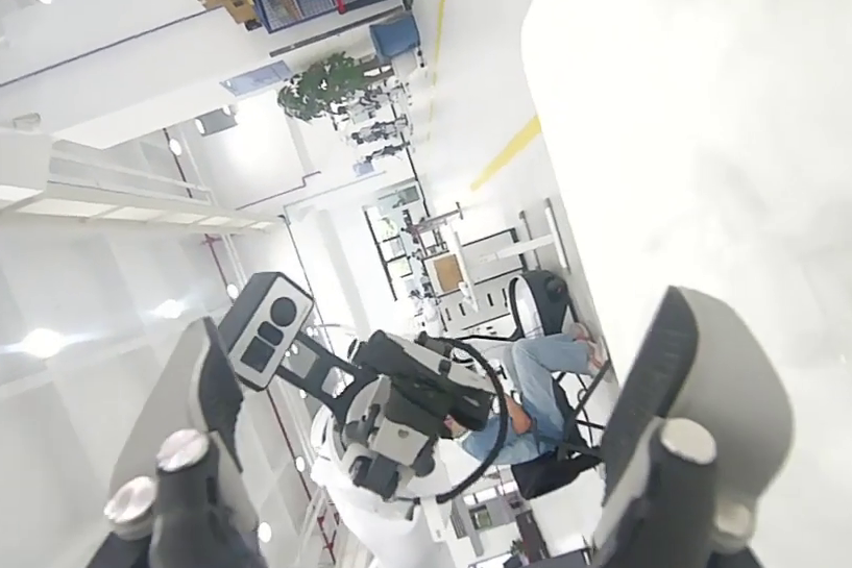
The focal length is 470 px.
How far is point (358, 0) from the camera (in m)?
4.517
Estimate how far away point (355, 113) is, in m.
6.208
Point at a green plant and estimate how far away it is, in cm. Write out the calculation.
Pixel: (336, 80)
Edges: (284, 109), (368, 62)
Size in pixels = √((368 - 284)² + (109 - 62)²) = 96 px
Physical size ≈ 112.8 cm
Depth = focal length · physical size / size in pixels = 470 · 112.8 / 96 = 552.2 cm
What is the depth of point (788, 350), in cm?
28.3
